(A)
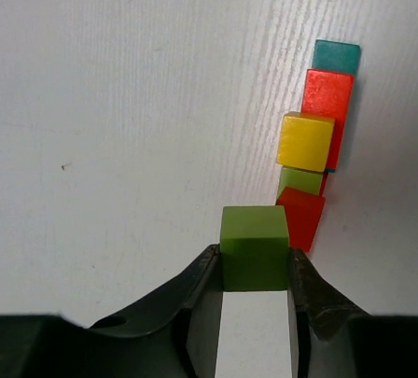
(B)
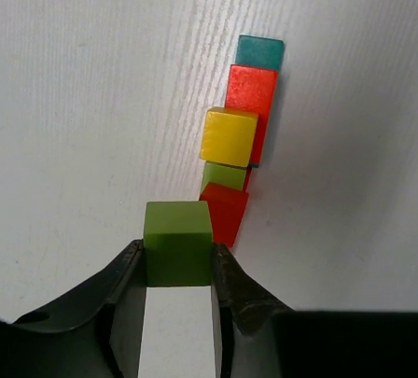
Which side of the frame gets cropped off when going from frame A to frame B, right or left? Left.
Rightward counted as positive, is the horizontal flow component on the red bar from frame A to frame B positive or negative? Negative.
